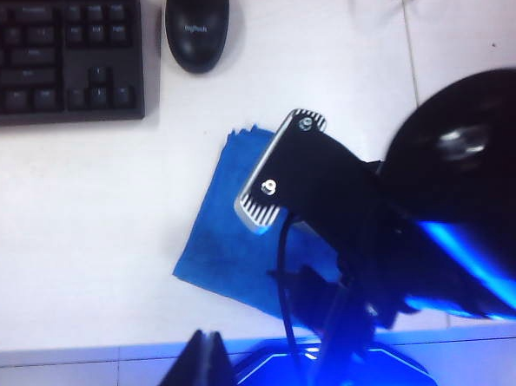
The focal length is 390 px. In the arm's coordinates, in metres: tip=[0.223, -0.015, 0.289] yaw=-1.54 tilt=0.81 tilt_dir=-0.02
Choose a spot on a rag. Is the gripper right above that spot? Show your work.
Rag: at (221, 246)
Spot straight below the gripper: (215, 309)
Error right in the picture ≈ 0.003 m
Error up in the picture ≈ 0.055 m
Picture right, in the arm's axes = (cos(yaw), sin(yaw)) = (cos(-1.54), sin(-1.54)) = (0.031, -1.000)
Picture up, in the arm's axes = (-sin(yaw), cos(yaw)) = (1.000, 0.031)
Move = error right · picture right + error up · picture up = 0.003 · (0.031, -1.000) + 0.055 · (1.000, 0.031) = (0.055, -0.001) m
Goal = tip + move = (0.223, -0.015) + (0.055, -0.001) = (0.278, -0.016) m
Distance to move = √(0.055² + (-0.001)²) = 0.055 m
Lined up (within 0.02 m)? 0.055 ≥ 0.02, so no
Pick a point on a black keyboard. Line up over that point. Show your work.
Black keyboard: at (47, 49)
Spot straight below the gripper: (215, 309)
Error right in the picture ≈ -0.160 m
Error up in the picture ≈ 0.220 m
Picture right, in the arm's axes = (cos(yaw), sin(yaw)) = (cos(-1.54), sin(-1.54)) = (0.031, -1.000)
Picture up, in the arm's axes = (-sin(yaw), cos(yaw)) = (1.000, 0.031)
Move = error right · picture right + error up · picture up = -0.160 · (0.031, -1.000) + 0.220 · (1.000, 0.031) = (0.215, 0.167) m
Goal = tip + move = (0.223, -0.015) + (0.215, 0.167) = (0.438, 0.152) m
Distance to move = √(0.215² + 0.167²) = 0.272 m
Lined up before moving (within 0.02 m)? 0.272 ≥ 0.02, so no
